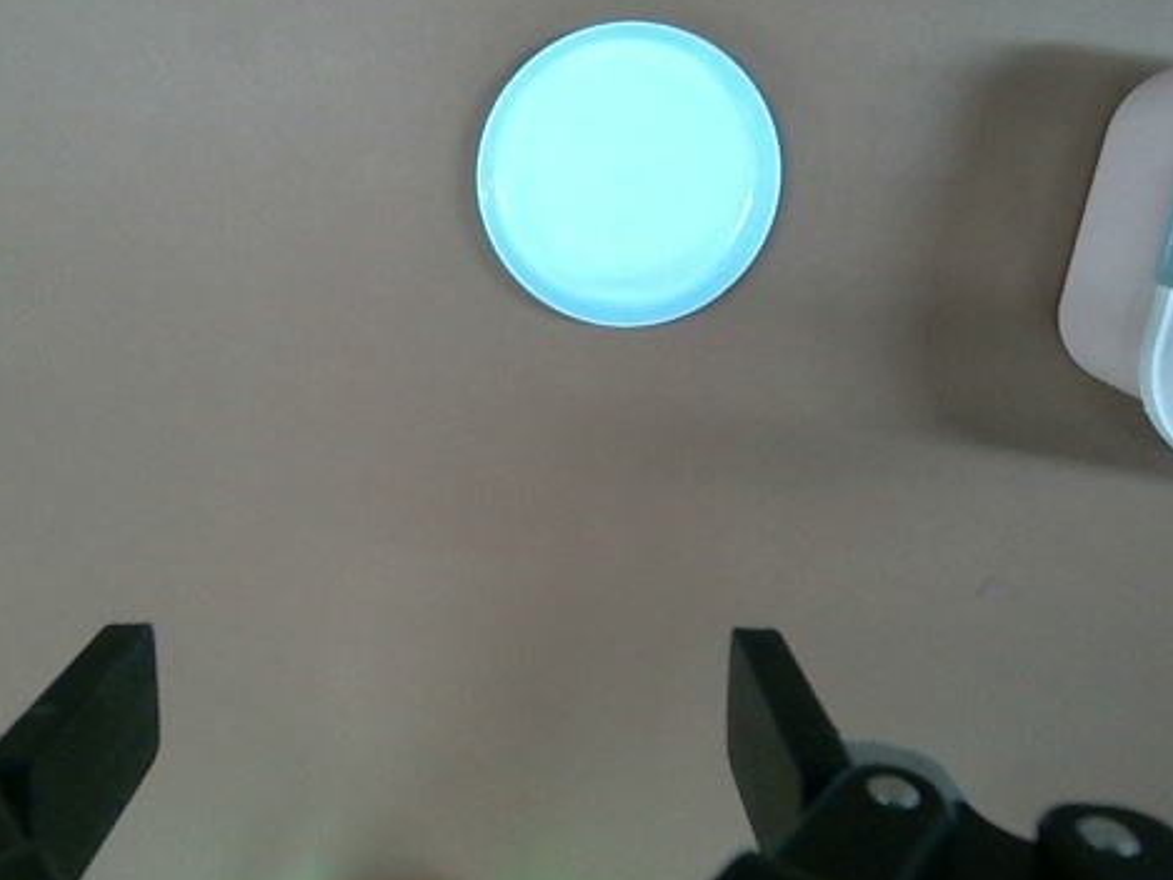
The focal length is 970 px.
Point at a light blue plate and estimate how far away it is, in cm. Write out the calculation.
Position in the image: (631, 166)
Opposite edges: (478, 175), (781, 175)
Apparent size = 781 - 478 = 303 px
Real size ~ 18.7 cm
Distance from the camera = focal length * real size / apparent size = 970 * 18.7 / 303 = 59.9 cm
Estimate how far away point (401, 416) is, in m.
0.64
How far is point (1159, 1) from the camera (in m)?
0.59
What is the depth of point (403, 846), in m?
0.69
